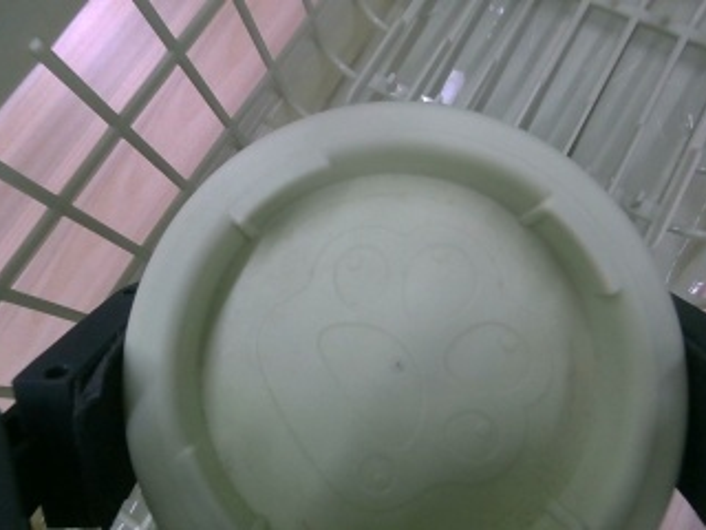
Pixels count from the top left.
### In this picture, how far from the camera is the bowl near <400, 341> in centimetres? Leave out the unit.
7.2

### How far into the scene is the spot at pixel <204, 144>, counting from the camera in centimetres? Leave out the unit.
25.4

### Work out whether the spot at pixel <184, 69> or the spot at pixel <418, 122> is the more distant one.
spot at pixel <184, 69>

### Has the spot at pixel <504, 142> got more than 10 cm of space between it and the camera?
no

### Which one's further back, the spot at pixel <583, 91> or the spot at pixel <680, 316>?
spot at pixel <583, 91>

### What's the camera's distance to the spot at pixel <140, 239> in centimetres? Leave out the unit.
24.4

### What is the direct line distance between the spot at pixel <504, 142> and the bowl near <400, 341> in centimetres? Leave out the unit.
3.5

